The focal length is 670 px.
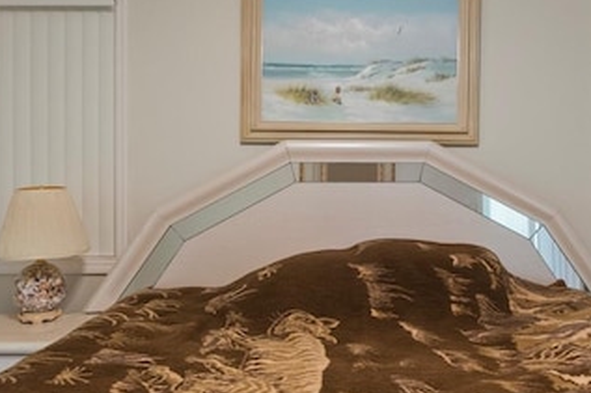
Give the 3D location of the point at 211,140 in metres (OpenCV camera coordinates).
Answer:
(-0.35, -0.24, 2.95)

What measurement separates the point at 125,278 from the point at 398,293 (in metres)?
1.18

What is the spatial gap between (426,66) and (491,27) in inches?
13.1

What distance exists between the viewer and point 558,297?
2.23 metres

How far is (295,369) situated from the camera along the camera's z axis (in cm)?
158

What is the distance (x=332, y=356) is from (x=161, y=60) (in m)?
1.74

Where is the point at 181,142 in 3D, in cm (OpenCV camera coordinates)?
(-48, -24, 296)

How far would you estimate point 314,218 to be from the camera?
2706 mm

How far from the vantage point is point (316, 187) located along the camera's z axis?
2717mm

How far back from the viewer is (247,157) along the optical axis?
2.94 meters

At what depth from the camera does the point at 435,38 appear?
2.83 meters

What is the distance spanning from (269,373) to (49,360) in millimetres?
525

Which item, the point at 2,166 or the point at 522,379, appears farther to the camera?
the point at 2,166

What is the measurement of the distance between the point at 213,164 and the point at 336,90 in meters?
0.62

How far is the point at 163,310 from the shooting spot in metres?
2.27

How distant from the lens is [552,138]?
2811 millimetres

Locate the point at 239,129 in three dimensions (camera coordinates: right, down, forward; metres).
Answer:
(-0.23, -0.29, 2.93)

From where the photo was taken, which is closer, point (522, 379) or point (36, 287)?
point (522, 379)

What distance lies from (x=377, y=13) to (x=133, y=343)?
1.73 meters

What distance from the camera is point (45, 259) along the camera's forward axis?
2.73m
